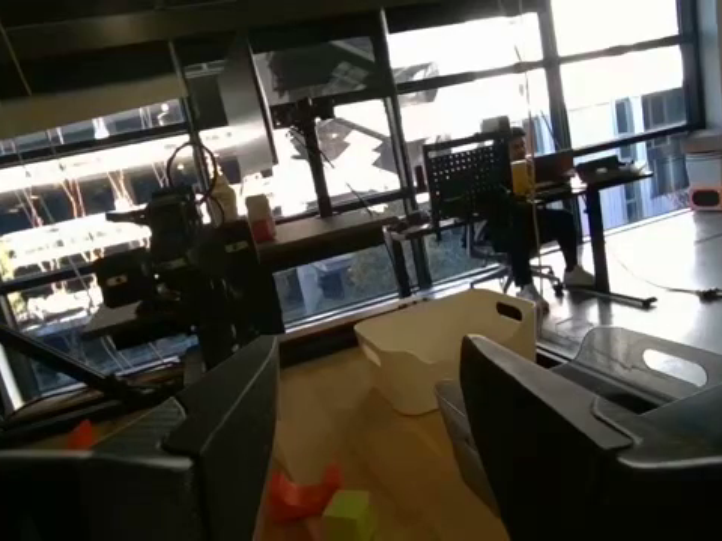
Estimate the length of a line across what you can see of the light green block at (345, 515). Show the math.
Physical size ≈ 3.7 cm
Edge pixels: (324, 515), (372, 515)
Apparent size = 372 - 324 = 48 px
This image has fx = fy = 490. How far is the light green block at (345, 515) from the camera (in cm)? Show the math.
Depth = focal length * physical size / apparent size = 490 * 3.7 / 48 = 37.8 cm
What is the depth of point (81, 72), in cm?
305.3
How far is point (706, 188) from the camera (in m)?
4.261
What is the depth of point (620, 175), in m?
2.629
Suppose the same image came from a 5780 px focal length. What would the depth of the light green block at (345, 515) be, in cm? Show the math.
Depth = focal length * physical size / apparent size = 5780 * 3.7 / 48 = 445.5 cm
